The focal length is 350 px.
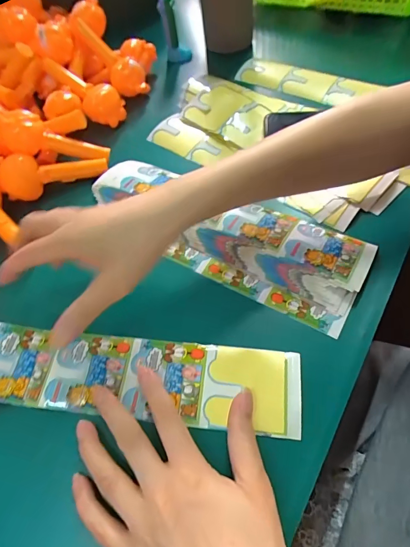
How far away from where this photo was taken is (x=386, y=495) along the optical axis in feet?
1.02

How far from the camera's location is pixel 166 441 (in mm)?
231

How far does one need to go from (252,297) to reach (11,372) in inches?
8.24

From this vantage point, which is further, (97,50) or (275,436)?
(97,50)

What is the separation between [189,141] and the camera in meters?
0.43

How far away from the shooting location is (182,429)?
0.24 m

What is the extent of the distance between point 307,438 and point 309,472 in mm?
22

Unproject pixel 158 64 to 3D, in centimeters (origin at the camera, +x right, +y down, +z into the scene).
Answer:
(-6.8, -30.6, 51.2)

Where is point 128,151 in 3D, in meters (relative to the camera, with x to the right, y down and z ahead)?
(-0.097, -0.155, 0.444)

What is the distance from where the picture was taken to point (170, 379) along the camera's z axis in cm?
27.4

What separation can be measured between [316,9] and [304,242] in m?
0.46

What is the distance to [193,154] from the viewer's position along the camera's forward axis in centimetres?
41.2

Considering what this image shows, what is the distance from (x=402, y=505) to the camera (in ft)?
0.98

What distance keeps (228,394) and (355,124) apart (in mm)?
223

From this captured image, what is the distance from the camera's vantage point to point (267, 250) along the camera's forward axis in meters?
0.31

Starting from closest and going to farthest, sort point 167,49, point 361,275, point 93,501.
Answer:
point 93,501
point 361,275
point 167,49

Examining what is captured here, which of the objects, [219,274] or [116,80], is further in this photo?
[116,80]

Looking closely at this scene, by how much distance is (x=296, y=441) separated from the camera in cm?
24.7

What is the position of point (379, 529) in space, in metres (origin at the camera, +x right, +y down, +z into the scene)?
(0.150, 0.220, 0.300)

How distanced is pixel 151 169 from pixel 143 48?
22.2 cm

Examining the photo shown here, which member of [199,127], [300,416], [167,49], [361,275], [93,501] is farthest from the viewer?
[167,49]

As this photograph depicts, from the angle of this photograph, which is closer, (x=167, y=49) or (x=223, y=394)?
(x=223, y=394)

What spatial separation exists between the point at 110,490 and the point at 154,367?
89mm
